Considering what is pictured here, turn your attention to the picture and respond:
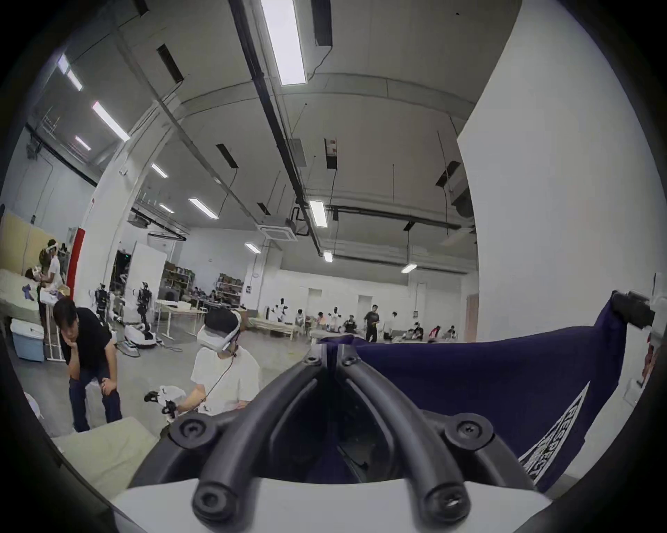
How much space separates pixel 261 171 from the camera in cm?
569.6

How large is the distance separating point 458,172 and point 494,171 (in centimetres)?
456.5

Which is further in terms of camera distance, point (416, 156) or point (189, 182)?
point (189, 182)

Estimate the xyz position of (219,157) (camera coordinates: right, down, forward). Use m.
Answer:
(-3.681, -3.512, 5.008)

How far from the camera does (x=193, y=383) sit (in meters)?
2.037

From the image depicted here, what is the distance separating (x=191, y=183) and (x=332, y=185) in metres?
5.848

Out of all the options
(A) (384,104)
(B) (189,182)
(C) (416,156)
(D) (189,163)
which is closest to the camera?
(A) (384,104)

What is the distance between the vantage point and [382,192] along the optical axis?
237.83 inches

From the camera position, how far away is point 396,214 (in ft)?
14.322

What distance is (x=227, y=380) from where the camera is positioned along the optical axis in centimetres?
85.8

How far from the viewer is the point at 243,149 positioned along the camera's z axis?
4672 mm

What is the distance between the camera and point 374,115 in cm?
336.1

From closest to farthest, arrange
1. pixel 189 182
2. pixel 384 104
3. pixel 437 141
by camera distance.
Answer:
pixel 384 104 < pixel 437 141 < pixel 189 182

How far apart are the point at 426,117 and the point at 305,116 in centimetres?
264.2

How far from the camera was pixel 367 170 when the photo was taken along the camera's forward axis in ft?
16.992

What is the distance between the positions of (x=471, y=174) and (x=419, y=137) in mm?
3440

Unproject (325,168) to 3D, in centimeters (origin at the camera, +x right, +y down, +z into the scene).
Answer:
(-24.5, -290.1, 536.3)

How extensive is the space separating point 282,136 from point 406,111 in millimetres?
2689

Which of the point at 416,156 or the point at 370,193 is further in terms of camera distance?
the point at 370,193

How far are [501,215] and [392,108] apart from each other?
369.0cm

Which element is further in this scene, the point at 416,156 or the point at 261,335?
the point at 261,335

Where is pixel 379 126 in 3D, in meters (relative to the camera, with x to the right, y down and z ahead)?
(1.017, -3.176, 3.653)

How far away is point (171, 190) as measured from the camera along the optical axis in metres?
6.642
